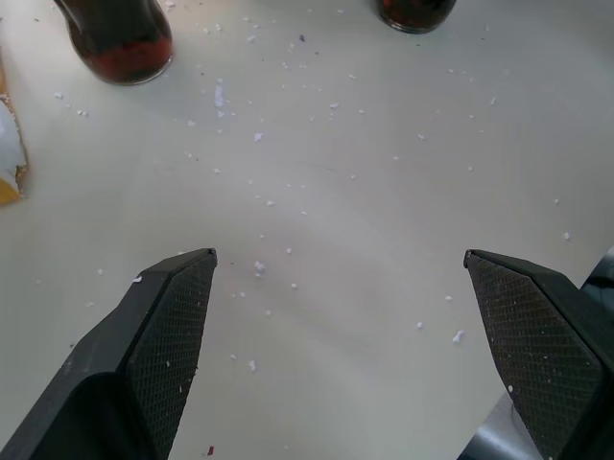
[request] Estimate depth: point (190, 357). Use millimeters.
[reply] 83 millimeters.
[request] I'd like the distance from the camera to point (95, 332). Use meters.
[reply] 0.065 meters.
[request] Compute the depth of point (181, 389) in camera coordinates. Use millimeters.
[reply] 77 millimeters.
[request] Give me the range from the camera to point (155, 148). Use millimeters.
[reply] 218 millimeters.
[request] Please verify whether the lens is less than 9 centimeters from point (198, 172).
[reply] No.
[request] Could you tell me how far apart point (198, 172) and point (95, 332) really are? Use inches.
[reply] 6.3 inches.
